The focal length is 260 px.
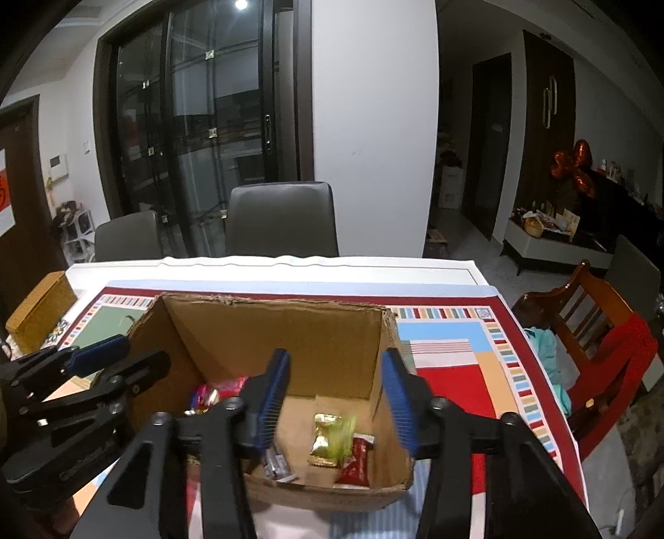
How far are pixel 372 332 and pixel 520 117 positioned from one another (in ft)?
8.349

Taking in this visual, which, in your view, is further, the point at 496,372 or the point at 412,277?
the point at 412,277

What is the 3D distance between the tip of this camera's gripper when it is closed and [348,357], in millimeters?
119

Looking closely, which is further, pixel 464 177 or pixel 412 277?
pixel 464 177

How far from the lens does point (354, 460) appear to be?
8.06 inches

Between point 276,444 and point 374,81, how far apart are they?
129.7 centimetres

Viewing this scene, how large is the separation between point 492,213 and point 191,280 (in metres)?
2.790

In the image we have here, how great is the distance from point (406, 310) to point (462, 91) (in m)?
3.530

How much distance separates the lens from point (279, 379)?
0.094 meters

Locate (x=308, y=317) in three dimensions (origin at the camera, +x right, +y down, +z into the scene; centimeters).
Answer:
(-2.3, 2.7, 21.9)

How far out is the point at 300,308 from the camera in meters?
0.216

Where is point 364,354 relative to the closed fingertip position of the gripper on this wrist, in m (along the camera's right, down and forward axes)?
(0.026, 0.030, 0.110)

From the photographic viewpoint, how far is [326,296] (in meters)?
0.464

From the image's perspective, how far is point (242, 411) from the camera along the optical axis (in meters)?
0.072

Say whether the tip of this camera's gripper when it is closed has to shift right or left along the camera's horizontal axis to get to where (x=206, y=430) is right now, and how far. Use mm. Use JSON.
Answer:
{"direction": "left", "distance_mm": 40}

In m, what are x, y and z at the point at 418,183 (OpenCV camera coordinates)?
(0.415, -0.510, 1.162)

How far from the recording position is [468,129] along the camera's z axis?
2482 mm

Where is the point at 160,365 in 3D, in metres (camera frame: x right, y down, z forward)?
(-0.107, 0.048, 0.123)

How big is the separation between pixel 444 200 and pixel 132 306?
3436 millimetres

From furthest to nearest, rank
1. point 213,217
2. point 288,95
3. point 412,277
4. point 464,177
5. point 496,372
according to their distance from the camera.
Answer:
1. point 464,177
2. point 213,217
3. point 288,95
4. point 412,277
5. point 496,372

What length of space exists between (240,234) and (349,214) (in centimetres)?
63.8

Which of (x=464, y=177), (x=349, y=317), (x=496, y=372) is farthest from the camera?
(x=464, y=177)

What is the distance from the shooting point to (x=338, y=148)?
1088mm

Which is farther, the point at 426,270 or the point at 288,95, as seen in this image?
the point at 288,95

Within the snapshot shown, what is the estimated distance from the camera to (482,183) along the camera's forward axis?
2497 mm

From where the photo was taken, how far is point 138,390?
9.7cm

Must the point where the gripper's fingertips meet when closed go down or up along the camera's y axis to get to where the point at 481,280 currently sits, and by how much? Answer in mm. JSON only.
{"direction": "up", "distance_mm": 48}
